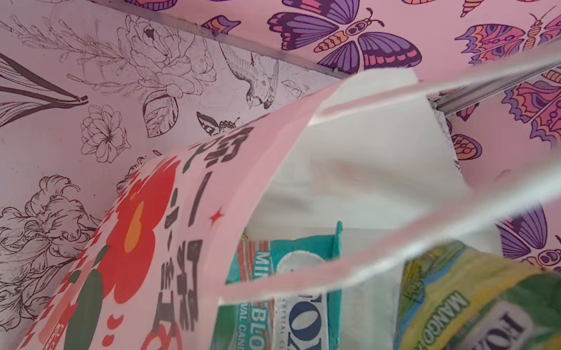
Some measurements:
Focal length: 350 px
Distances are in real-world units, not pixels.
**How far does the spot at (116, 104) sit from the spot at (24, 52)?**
10.8 centimetres.

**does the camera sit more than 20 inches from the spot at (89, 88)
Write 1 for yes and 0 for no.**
0

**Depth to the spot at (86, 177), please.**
32.4 centimetres.

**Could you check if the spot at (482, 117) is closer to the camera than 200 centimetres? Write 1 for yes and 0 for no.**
1

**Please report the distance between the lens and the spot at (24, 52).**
31.8 centimetres.

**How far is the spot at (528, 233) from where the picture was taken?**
81.7 centimetres.

